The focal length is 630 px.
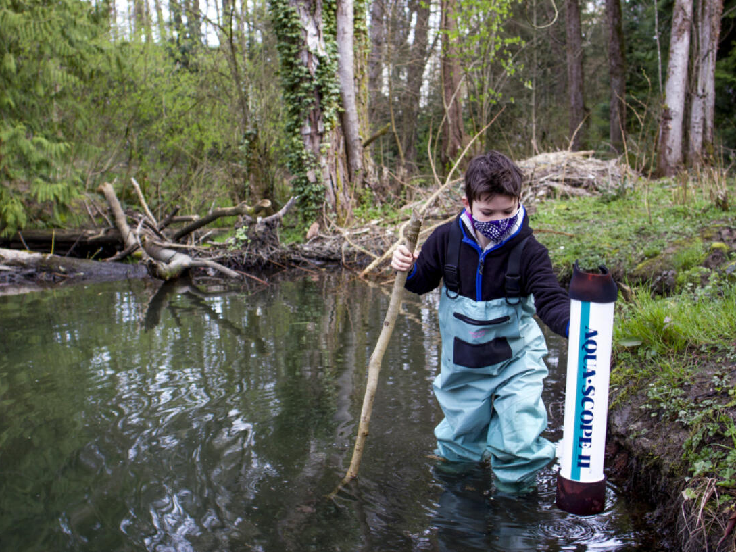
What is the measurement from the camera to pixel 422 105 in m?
24.1

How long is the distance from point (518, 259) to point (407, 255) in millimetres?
496

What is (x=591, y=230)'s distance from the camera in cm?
851

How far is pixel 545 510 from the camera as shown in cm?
283

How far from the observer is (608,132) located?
23701 mm

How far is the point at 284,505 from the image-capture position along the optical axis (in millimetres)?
2904

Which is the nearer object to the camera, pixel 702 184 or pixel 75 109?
pixel 702 184

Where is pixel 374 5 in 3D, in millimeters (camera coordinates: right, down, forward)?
(191, -8623, 20053)

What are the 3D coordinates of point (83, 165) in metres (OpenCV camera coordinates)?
(-6.28, -2.45, 13.81)

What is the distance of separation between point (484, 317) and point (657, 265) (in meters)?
3.96

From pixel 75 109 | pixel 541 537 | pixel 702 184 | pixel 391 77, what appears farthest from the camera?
pixel 391 77

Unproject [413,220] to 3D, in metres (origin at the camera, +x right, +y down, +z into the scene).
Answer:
(0.20, -0.24, 2.77)

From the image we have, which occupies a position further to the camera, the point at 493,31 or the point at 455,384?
the point at 493,31

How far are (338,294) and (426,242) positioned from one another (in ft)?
17.1

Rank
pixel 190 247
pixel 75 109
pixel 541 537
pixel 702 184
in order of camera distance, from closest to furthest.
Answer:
pixel 541 537 → pixel 702 184 → pixel 190 247 → pixel 75 109

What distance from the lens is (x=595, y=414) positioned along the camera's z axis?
7.46ft

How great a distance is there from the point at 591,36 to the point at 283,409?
2680cm

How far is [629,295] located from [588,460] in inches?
80.3

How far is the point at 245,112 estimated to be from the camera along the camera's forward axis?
13.6m

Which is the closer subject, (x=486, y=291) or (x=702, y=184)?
(x=486, y=291)

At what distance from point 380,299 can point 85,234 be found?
711cm

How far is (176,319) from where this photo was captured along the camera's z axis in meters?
6.89

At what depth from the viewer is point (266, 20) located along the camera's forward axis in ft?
51.5
